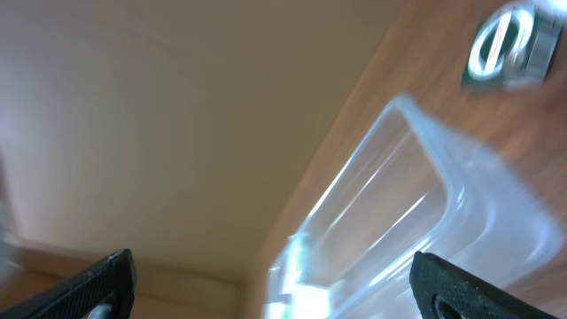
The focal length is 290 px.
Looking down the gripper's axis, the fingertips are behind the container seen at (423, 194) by 8in.
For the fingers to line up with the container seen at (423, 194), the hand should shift 6in right.
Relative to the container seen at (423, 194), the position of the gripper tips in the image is lower.
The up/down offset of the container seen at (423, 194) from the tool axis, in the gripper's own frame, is 4in down.
